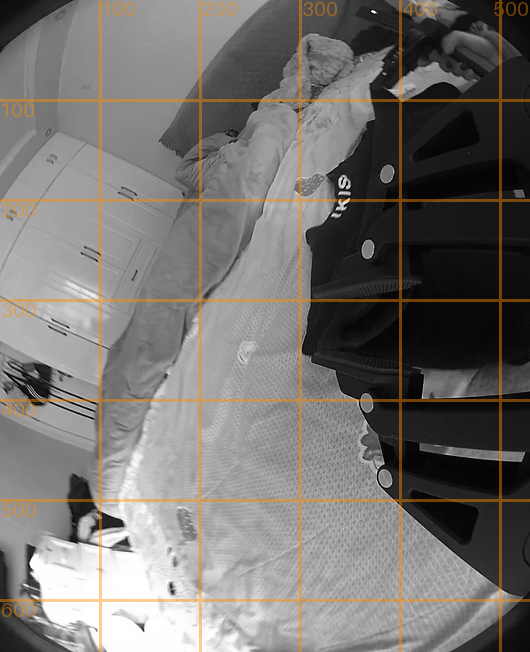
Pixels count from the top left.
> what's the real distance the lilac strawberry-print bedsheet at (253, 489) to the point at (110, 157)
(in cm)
Around 331.3 centimetres
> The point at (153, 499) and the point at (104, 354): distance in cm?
Around 223.1 centimetres
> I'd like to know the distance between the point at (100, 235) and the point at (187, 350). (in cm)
Around 244.0 centimetres
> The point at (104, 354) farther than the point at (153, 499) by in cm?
Around 177.9 centimetres
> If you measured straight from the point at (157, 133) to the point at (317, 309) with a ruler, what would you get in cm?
Around 272.2 centimetres
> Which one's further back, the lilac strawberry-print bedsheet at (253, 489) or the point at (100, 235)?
The point at (100, 235)
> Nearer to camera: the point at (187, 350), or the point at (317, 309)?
The point at (317, 309)
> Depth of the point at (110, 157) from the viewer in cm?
Around 204.6 centimetres
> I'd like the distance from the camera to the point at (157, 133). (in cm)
Around 182.9 centimetres
